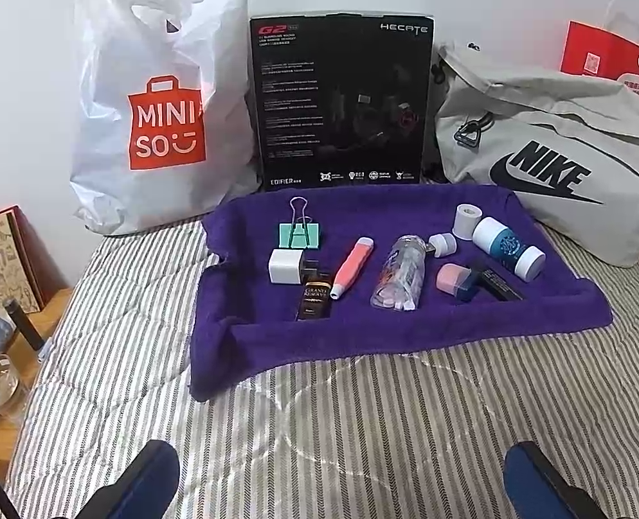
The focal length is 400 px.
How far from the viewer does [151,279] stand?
39.9 centimetres

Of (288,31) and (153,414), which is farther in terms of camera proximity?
(288,31)

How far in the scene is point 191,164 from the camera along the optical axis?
1.368 feet

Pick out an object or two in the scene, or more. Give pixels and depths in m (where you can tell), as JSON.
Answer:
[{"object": "pink tube", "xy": [351, 266], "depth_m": 0.368}, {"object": "black Hecate box", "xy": [342, 98], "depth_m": 0.450}, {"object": "clear pill bottle", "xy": [401, 281]}, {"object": "pink-and-blue case", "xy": [458, 279], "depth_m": 0.339}, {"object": "purple towel", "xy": [541, 310], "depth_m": 0.293}, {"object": "cup", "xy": [0, 385]}]

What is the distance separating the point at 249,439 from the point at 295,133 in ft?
1.180

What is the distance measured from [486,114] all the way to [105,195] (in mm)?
478

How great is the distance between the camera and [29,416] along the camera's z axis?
266 mm

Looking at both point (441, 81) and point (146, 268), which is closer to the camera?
point (146, 268)

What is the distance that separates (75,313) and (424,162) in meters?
0.491

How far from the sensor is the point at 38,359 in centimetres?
53.1

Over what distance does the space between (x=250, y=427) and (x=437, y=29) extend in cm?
52.8

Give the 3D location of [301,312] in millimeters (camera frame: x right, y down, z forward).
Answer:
(-15, 44, 326)

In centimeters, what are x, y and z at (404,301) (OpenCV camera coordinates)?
(7.2, 3.5, 32.8)

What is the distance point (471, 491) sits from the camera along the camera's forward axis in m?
0.208

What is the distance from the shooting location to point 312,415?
0.871ft

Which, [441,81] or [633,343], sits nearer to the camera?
[633,343]

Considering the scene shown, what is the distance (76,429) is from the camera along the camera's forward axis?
0.845 feet

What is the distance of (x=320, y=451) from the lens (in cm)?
24.2
